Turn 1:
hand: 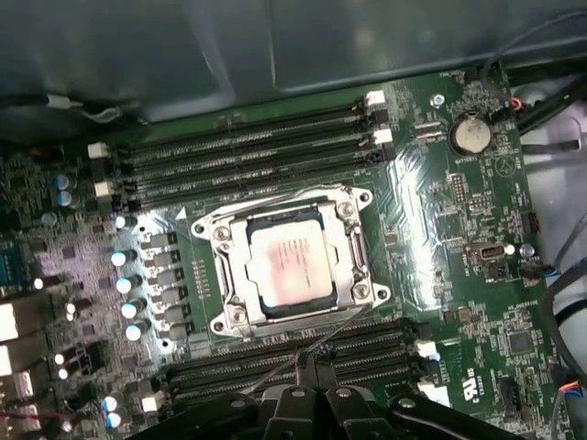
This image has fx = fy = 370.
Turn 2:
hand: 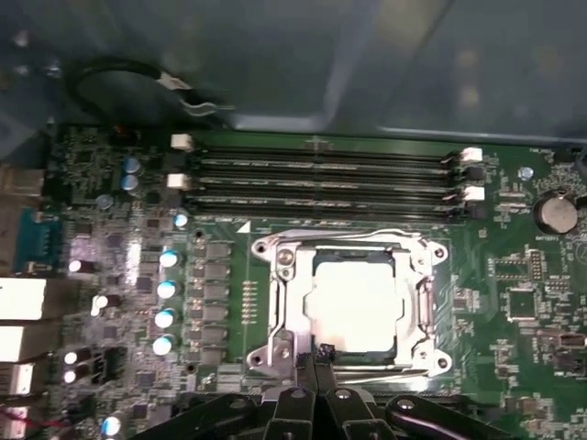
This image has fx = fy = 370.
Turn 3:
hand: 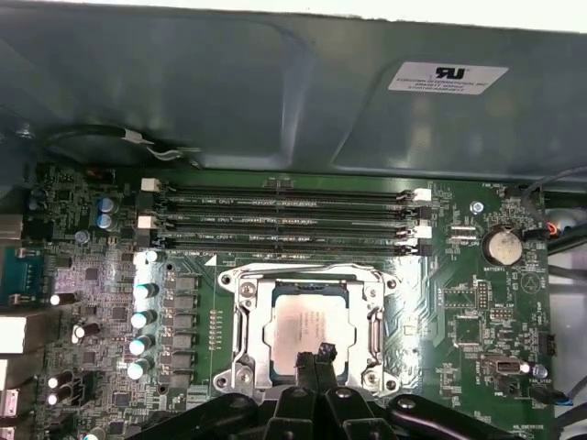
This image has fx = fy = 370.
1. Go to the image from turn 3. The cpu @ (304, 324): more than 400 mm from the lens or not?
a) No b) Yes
a)
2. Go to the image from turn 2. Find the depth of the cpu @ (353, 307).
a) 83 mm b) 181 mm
b)
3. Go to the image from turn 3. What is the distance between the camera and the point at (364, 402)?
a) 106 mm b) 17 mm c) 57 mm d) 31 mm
a)
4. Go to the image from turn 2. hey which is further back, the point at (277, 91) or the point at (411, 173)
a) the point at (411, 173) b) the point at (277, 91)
a)
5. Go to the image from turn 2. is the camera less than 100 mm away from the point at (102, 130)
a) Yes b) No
b)
